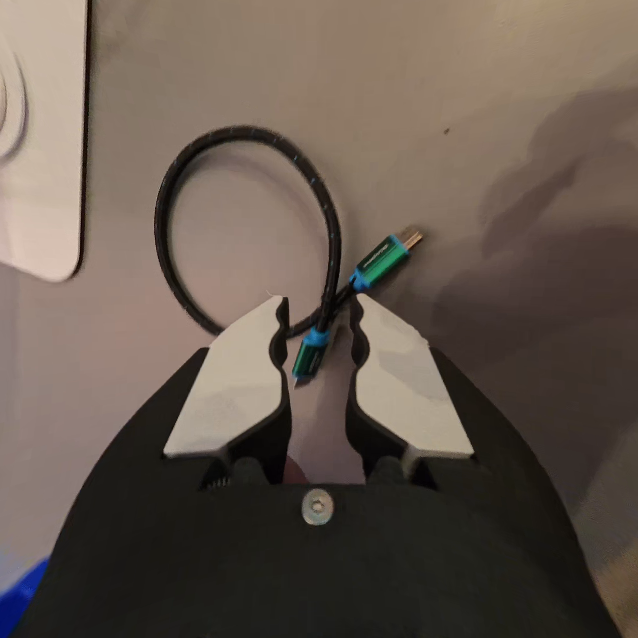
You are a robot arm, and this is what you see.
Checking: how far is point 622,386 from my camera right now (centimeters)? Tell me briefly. Relative to the camera, point 622,386 sits at a depth of 14.2 cm.
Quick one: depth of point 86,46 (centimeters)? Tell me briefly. The range from the camera to point 86,46 is 16.3 cm.
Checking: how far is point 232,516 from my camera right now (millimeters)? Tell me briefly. The distance from the camera to point 232,516 is 48 mm.
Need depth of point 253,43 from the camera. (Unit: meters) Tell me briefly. Point 253,43 sits 0.145 m from the camera.
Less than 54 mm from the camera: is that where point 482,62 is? no
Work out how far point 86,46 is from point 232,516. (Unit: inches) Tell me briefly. Between point 86,46 and point 232,516, the distance is 10.3 in.
